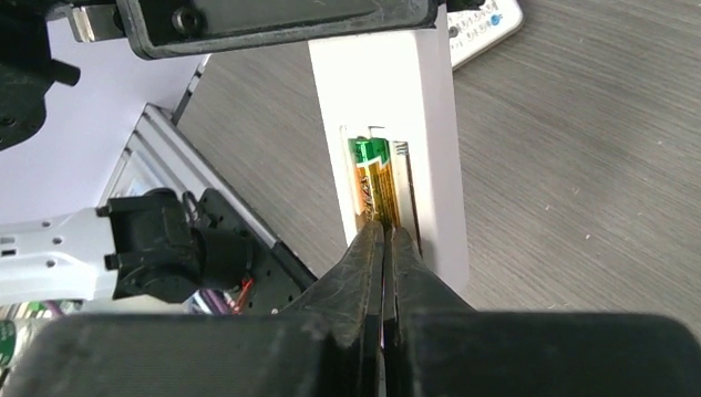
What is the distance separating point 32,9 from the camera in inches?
7.94

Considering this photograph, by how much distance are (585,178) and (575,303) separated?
88 millimetres

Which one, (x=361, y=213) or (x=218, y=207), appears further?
(x=218, y=207)

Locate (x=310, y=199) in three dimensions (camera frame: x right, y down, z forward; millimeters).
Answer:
(-39, 1, 486)

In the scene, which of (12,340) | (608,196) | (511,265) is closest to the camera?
(608,196)

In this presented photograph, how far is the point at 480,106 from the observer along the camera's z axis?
383mm

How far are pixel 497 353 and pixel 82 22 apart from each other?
143 millimetres

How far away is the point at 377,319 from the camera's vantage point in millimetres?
80

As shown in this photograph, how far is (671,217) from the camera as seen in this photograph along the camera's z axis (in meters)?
0.289

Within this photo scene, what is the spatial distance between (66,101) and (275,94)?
0.296m

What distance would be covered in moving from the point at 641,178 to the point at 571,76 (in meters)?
0.091

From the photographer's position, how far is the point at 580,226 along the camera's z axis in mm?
323

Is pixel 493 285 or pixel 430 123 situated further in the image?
pixel 493 285

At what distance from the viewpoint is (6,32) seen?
21.0 centimetres

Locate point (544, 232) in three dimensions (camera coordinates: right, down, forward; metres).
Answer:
(0.142, 0.025, 0.339)

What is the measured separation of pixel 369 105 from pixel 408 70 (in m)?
0.016

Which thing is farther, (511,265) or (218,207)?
(218,207)

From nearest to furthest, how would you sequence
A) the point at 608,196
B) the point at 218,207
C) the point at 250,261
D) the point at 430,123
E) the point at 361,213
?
the point at 430,123 → the point at 361,213 → the point at 608,196 → the point at 250,261 → the point at 218,207

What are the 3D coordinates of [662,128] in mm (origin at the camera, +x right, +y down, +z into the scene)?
(208, -46, 298)

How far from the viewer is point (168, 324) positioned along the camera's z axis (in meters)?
0.035

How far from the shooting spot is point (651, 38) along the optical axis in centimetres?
30.9

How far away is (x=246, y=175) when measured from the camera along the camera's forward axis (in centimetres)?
55.3

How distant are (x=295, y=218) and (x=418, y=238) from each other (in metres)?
0.368
